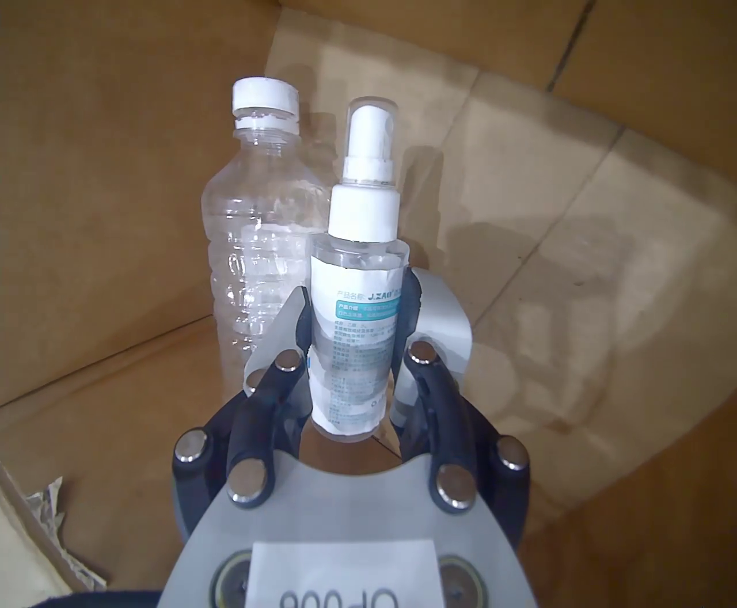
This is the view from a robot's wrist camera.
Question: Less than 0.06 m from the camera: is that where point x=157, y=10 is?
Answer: No

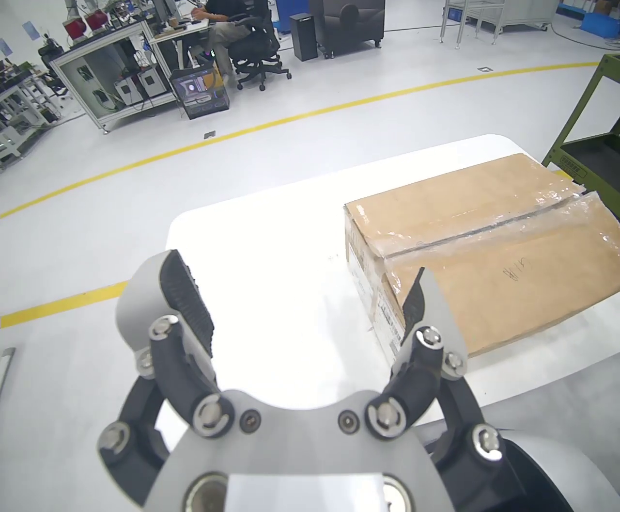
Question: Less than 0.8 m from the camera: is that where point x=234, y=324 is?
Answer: Yes

